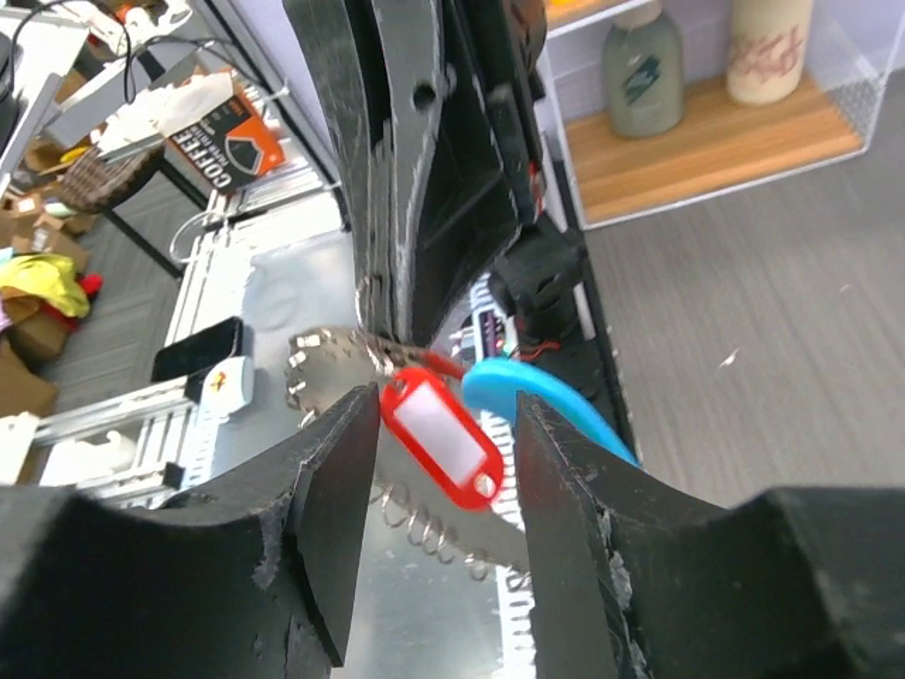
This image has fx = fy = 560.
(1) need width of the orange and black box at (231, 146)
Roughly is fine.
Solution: 0.14 meters
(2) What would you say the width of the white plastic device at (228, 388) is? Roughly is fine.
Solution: 0.06 meters
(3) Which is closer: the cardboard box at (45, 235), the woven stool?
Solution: the woven stool
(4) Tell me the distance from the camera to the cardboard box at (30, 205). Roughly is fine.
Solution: 2.65 meters
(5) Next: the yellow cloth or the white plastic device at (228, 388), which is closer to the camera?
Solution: the white plastic device
